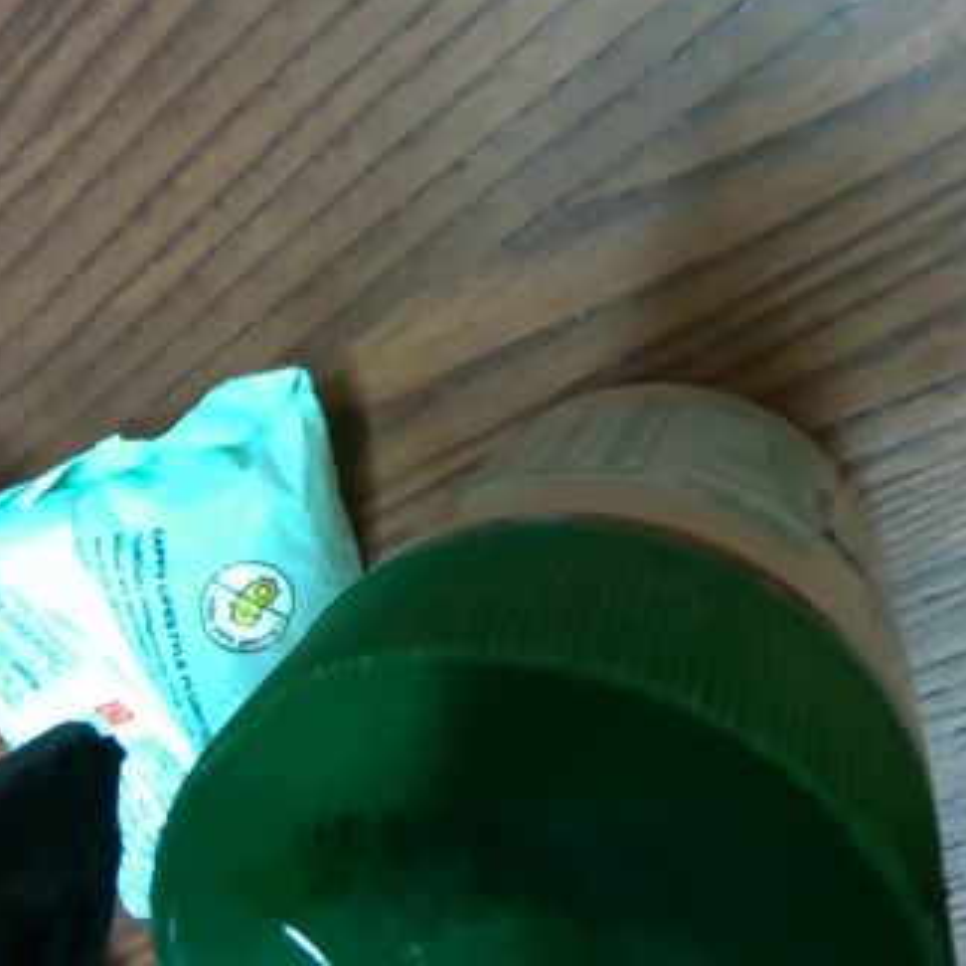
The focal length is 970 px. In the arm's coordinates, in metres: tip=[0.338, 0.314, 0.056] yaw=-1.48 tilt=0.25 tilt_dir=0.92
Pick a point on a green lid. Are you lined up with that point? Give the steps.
Green lid: at (567, 761)
Going straight down, the gripper lands at: (586, 780)
Offset right in the picture ≈ 0.003 m
Offset up in the picture ≈ 0.018 m
Picture right, in the arm's axes = (cos(yaw), sin(yaw)) = (cos(-1.48), sin(-1.48)) = (0.091, -0.996)
Picture up, in the arm's axes = (-sin(yaw), cos(yaw)) = (0.996, 0.091)
Move = offset right * picture right + offset up * picture up = 0.003 * (0.091, -0.996) + 0.018 * (0.996, 0.091) = (0.018, -0.001) m
New position = tip + move = (0.338, 0.314) + (0.018, -0.001) = (0.356, 0.313) m
Distance to move = sqrt(0.018^2 + (-0.001)^2) = 0.018 m
Lined up (within 0.02 m)? 0.018 < 0.02, so yes
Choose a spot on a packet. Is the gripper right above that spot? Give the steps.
Packet: at (114, 594)
Going straight down, the gripper lands at: (586, 780)
Offset right in the picture ≈ -0.073 m
Offset up in the picture ≈ 0.000 m
Picture right, in the arm's axes = (cos(yaw), sin(yaw)) = (cos(-1.48), sin(-1.48)) = (0.091, -0.996)
Picture up, in the arm's axes = (-sin(yaw), cos(yaw)) = (0.996, 0.091)
Move = offset right * picture right + offset up * picture up = -0.073 * (0.091, -0.996) + 0.000 * (0.996, 0.091) = (-0.007, 0.073) m
New position = tip + move = (0.338, 0.314) + (-0.007, 0.073) = (0.331, 0.387) m
Distance to move = sqrt((-0.007)^2 + 0.073^2) = 0.073 m
Lined up (within 0.02 m)? 0.073 >= 0.02, so no
